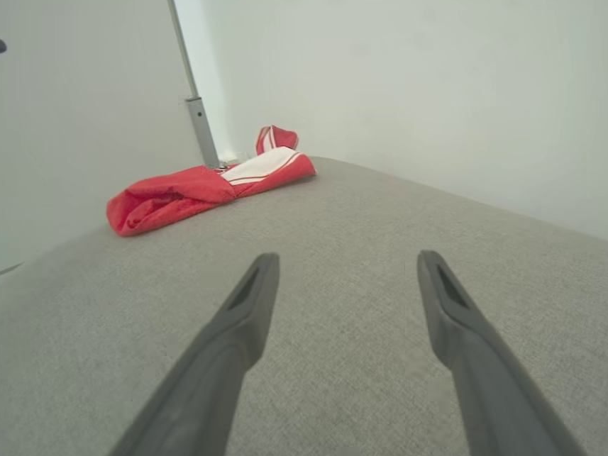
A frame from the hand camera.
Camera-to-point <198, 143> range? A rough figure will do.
about 47 inches

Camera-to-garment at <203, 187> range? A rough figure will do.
about 18 inches

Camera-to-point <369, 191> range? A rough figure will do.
about 18 inches

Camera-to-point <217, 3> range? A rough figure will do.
about 38 inches

